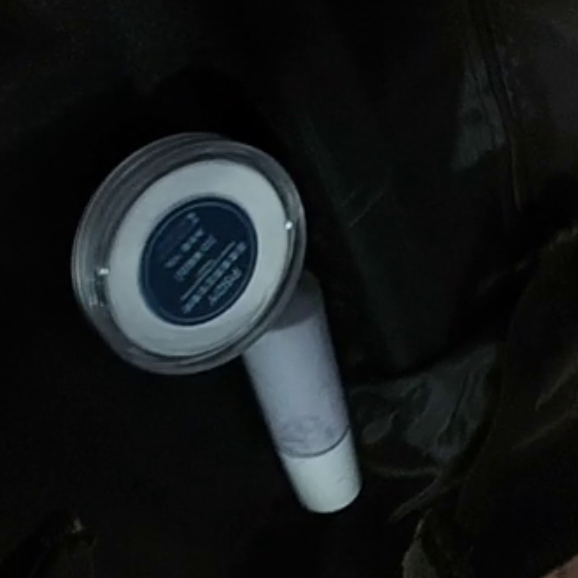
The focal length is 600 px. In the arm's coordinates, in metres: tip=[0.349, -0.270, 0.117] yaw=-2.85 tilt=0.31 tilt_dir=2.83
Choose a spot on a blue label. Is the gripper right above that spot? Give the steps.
Blue label: pixel (188, 247)
Going straight down, the gripper lands at: (181, 289)
Error right in the picture ≈ 0.004 m
Error up in the picture ≈ 0.009 m
Picture right, in the arm's axes = (cos(yaw), sin(yaw)) = (cos(-2.85), sin(-2.85)) = (-0.958, -0.287)
Picture up, in the arm's axes = (-sin(yaw), cos(yaw)) = (0.287, -0.958)
Move = error right × picture right + error up × picture up = 0.004 × (-0.958, -0.287) + 0.009 × (0.287, -0.958) = (-0.001, -0.010) m
Target = tip + move = (0.349, -0.270) + (-0.001, -0.010) = (0.348, -0.280) m
Distance to move = √((-0.001)² + (-0.010)²) = 0.010 m
Lined up (within 0.02 m)? 0.010 < 0.02, so yes
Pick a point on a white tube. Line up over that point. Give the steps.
White tube: pixel (303, 410)
Going straight down, the gripper lands at: (181, 289)
Error right in the picture ≈ 0.038 m
Error up in the picture ≈ -0.071 m
Picture right, in the arm's axes = (cos(yaw), sin(yaw)) = (cos(-2.85), sin(-2.85)) = (-0.958, -0.287)
Picture up, in the arm's axes = (-sin(yaw), cos(yaw)) = (0.287, -0.958)
Move = error right × picture right + error up × picture up = 0.038 × (-0.958, -0.287) + (-0.071) × (0.287, -0.958) = (-0.057, 0.057) m
Target = tip + move = (0.349, -0.270) + (-0.057, 0.057) = (0.292, -0.213) m
Distance to move = √((-0.057)² + 0.057²) = 0.081 m
Already lined up (within 0.02 m)? 0.081 ≥ 0.02, so no
